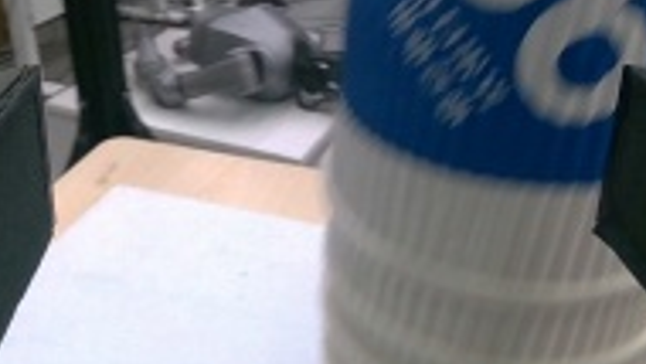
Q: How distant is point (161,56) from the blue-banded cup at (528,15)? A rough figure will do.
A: 233 centimeters
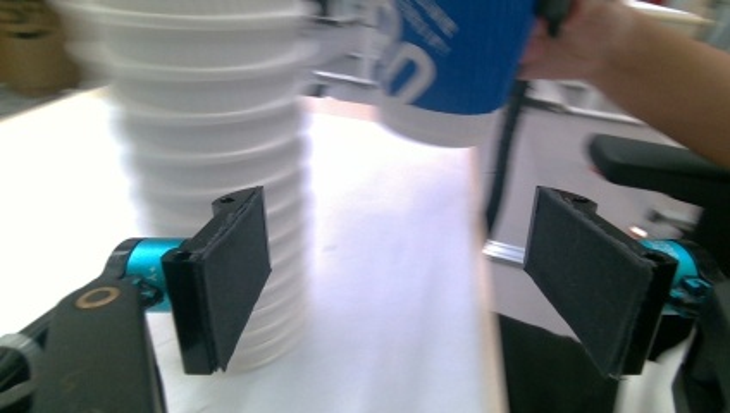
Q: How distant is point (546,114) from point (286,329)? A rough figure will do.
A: 287 centimeters
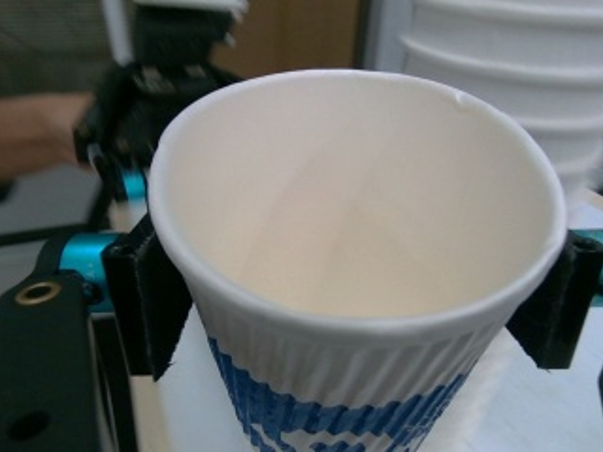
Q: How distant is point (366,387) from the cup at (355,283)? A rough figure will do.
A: 8 centimeters
